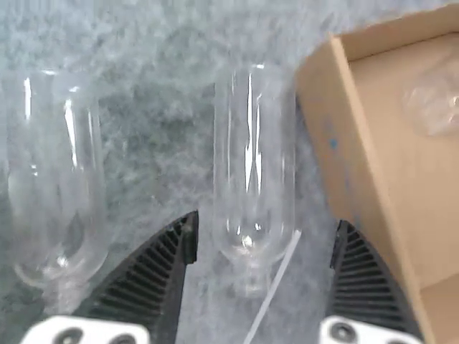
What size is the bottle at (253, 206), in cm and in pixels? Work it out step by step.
Actual span ≈ 14.5 cm
Opposite edges: (253, 296), (255, 64)
Span in pixels = √((255 - 253)² + (296 - 64)²) = 232 px
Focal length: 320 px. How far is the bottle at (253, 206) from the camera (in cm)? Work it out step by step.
Depth = focal length · actual span / span in pixels = 320 · 14.5 / 232 = 20.0 cm
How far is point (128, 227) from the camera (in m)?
0.19
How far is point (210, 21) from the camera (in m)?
0.21
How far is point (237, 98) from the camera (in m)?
0.20
